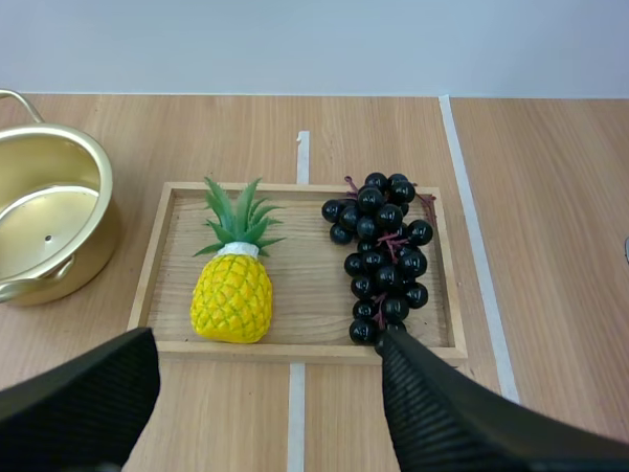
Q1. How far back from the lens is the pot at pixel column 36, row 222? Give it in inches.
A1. 15.1

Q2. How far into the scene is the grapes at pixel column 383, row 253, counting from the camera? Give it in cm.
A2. 32.2

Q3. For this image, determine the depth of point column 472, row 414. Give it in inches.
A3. 2.6

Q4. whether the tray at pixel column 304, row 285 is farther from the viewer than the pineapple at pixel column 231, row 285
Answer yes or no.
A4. Yes.

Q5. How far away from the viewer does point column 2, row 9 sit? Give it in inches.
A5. 15.5

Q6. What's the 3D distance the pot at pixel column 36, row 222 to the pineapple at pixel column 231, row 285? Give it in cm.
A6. 23.4

